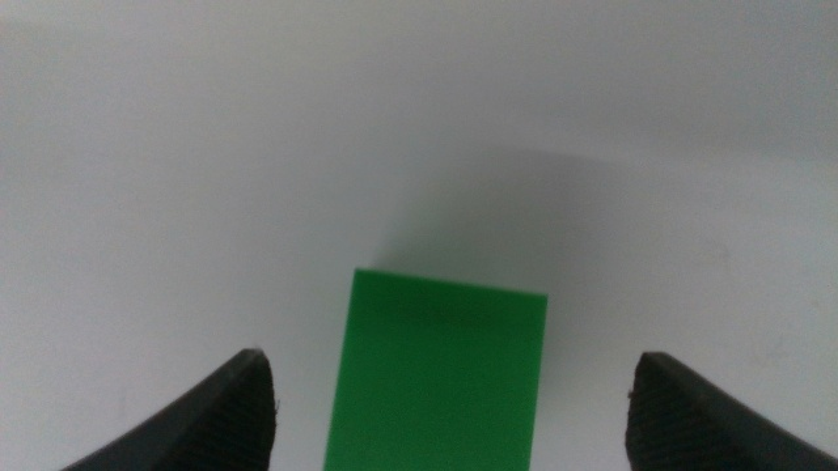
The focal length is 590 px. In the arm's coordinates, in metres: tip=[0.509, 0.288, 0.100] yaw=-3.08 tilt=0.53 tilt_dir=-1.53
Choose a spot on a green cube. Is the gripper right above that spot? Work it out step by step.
Green cube: pixel (435, 411)
Spot straight below the gripper: (445, 383)
Gap right in the image ~ -0.002 m
Gap up in the image ~ -0.007 m
Image right, in the arm's axes = (cos(yaw), sin(yaw)) = (cos(-3.08), sin(-3.08)) = (-0.998, -0.062)
Image up, in the arm's axes = (-sin(yaw), cos(yaw)) = (0.062, -0.998)
Move = gap right * image right + gap up * image up = -0.002 * (-0.998, -0.062) + (-0.007) * (0.062, -0.998) = (0.002, 0.007) m
New position = tip + move = (0.509, 0.288) + (0.002, 0.007) = (0.511, 0.295) m
Distance to move = sqrt(0.002**2 + 0.007**2) = 0.007 m
Lined up (within 0.02 m)? 0.007 < 0.02, so yes
